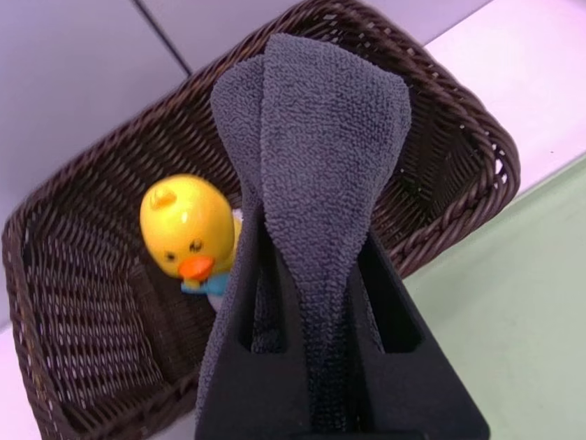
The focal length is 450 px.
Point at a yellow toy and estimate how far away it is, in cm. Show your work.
Position in the image: (189, 224)
Edge pixels: (178, 277), (199, 178)
Span in pixels = √((199 - 178)² + (277 - 178)²) = 101 px
Physical span ≈ 5.8 cm
Depth = focal length · physical span / span in pixels = 450 · 5.8 / 101 = 25.8 cm
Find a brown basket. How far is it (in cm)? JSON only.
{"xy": [112, 331], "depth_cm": 33.9}
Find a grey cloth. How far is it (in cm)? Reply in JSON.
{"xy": [311, 107], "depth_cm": 11.2}
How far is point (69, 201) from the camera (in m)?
0.34
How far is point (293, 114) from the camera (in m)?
0.11
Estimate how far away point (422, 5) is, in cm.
35.6
